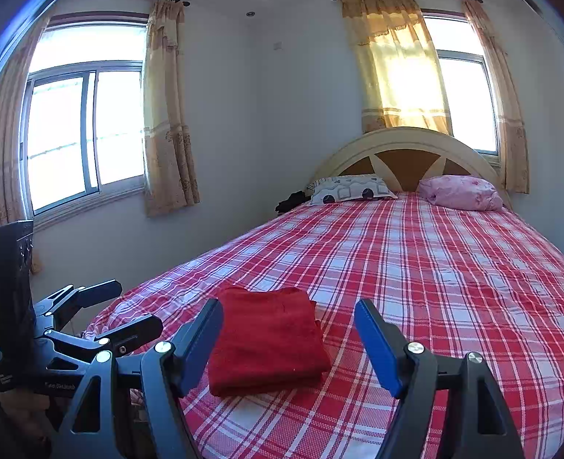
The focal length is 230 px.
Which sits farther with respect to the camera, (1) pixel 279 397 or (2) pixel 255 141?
(2) pixel 255 141

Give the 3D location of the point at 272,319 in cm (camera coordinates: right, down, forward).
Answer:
(-1.7, 15.7, 37.3)

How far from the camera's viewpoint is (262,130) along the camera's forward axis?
2.26m

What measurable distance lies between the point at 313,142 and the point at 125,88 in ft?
5.55

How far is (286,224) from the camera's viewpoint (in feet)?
3.64

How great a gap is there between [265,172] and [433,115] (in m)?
1.74

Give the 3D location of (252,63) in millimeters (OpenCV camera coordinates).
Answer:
(-341, -1883, 2034)

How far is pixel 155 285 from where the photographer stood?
1.916ft

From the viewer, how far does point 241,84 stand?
194.0 cm

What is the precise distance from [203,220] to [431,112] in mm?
2069

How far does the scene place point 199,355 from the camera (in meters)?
0.08

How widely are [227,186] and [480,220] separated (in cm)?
187.2

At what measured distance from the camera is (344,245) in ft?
2.51

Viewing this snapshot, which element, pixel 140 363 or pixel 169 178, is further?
pixel 169 178

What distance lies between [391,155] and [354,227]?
3.512ft

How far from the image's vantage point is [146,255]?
134.3 centimetres

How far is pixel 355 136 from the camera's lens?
1.78 m

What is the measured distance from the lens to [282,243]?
848mm

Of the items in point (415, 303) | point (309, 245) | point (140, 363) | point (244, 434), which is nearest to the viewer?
point (140, 363)

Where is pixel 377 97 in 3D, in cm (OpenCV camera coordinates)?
(78.9, -112.5, 154.3)

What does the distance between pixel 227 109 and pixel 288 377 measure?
2.12m

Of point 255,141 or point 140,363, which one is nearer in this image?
point 140,363

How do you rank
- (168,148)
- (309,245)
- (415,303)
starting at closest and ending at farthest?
(415,303)
(309,245)
(168,148)
